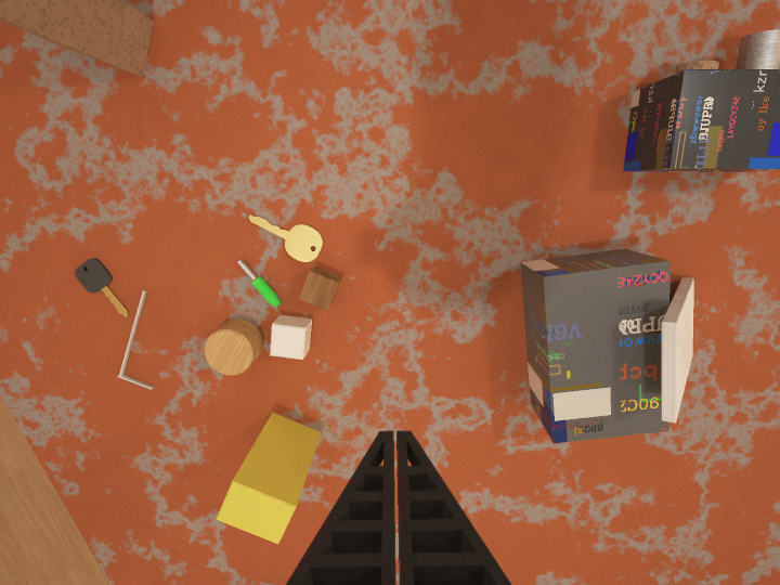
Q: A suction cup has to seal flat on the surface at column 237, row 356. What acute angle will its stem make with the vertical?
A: around 0°
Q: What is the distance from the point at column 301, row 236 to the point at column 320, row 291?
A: around 0.04 meters
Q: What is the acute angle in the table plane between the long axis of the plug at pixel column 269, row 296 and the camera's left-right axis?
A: around 51°
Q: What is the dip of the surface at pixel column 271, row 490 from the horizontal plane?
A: around 89°
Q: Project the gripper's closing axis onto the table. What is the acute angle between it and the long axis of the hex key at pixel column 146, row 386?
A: around 67°
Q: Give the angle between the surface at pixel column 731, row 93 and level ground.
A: around 0°
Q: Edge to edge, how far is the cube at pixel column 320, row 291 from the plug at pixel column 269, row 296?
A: around 0.02 meters
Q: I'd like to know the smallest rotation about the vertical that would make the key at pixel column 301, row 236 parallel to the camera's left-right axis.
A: around 27°
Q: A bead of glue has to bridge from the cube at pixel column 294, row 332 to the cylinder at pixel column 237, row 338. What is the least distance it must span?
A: around 0.01 meters
